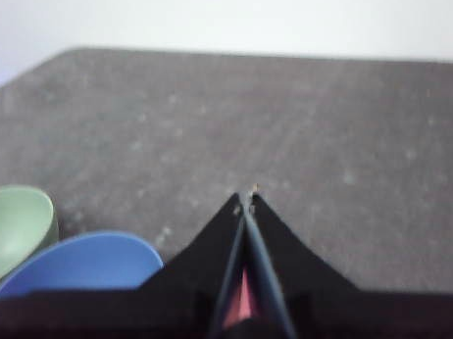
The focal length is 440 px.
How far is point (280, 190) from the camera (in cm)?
53.0
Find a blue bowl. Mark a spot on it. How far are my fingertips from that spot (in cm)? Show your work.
Where the fingertips would meet: pixel (244, 204), depth ≈ 13.4 cm
Blue bowl: pixel (98, 260), depth ≈ 41.6 cm
Ahead = object depth - fingertip depth = 41.6 - 13.4 = 28.2 cm
Right of the fingertips ≈ -13.7 cm
Down from the fingertips ≈ 10.6 cm
Total distance = √(ahead² + right² + down²) = √(28.2² + (-13.7)² + 10.6²) = 33.1 cm
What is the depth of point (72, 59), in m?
1.02
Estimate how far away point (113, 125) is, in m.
0.72
